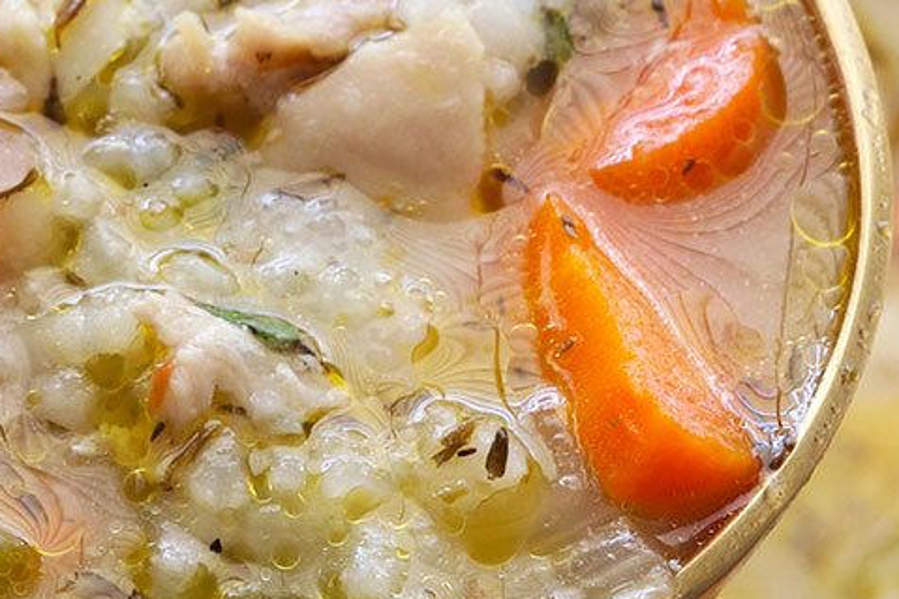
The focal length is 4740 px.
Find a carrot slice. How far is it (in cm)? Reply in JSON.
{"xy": [631, 378], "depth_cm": 31.9}
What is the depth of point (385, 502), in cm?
31.7
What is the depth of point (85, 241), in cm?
32.8
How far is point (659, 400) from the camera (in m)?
0.319
